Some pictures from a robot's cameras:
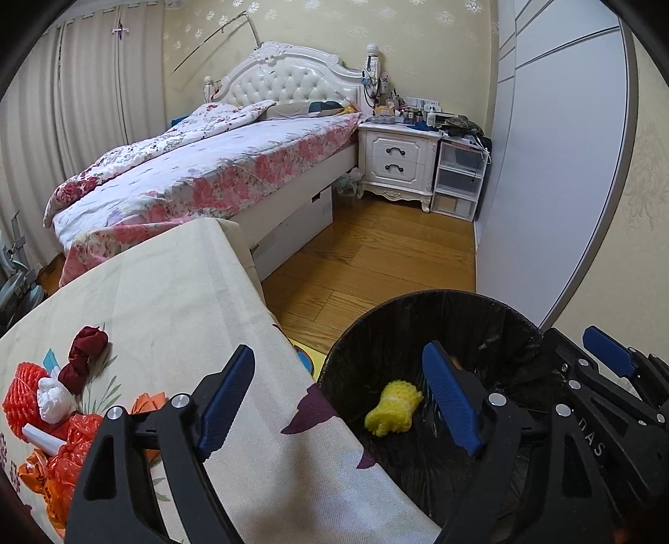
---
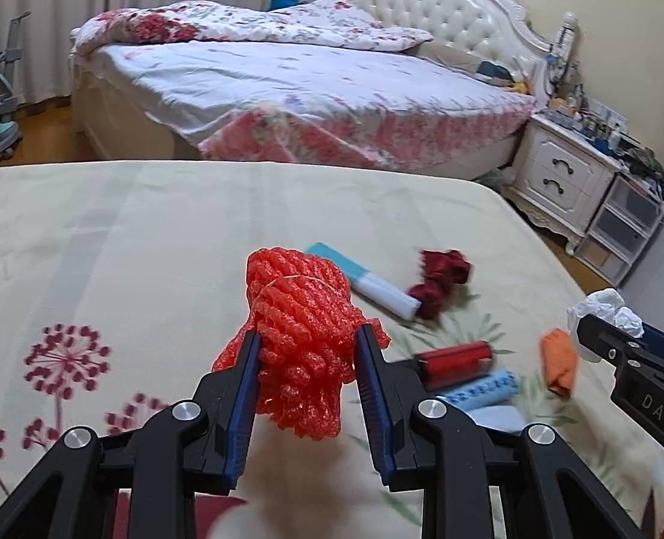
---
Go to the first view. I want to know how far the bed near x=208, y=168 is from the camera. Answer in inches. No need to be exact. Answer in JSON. {"answer_in": 25}
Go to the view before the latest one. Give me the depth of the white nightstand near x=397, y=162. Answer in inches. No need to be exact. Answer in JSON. {"answer_in": 59}
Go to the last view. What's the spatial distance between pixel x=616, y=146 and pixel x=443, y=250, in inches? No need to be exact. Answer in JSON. {"answer_in": 72}
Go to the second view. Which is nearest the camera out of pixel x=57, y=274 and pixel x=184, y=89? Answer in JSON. {"answer": "pixel x=57, y=274"}
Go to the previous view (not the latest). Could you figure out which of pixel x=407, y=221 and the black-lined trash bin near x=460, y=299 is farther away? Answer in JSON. {"answer": "pixel x=407, y=221"}
